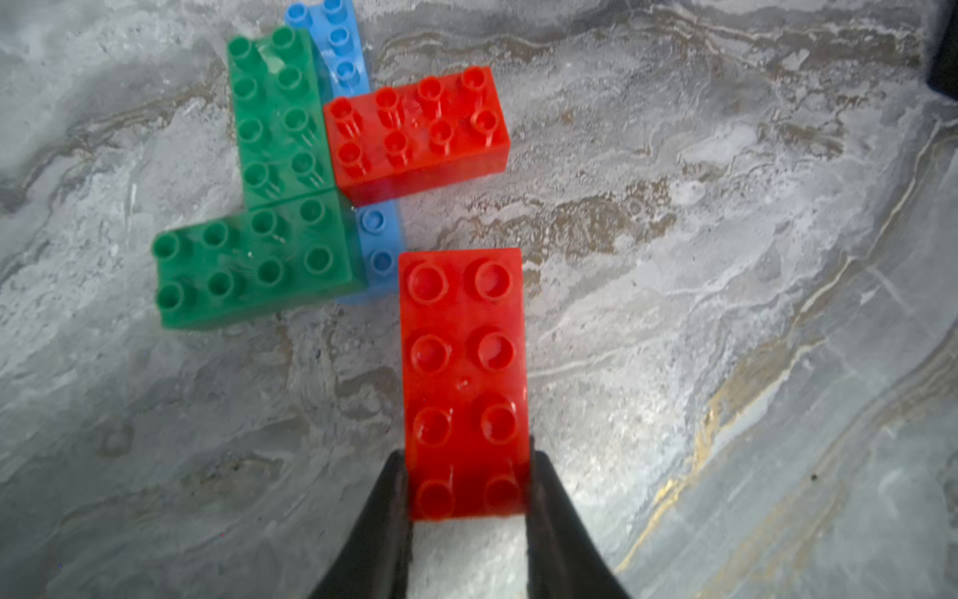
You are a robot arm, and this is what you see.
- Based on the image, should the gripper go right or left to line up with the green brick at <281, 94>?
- Left.
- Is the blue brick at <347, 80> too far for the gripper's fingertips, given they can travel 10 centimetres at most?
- Yes.
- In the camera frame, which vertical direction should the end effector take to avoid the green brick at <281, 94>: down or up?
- Down.
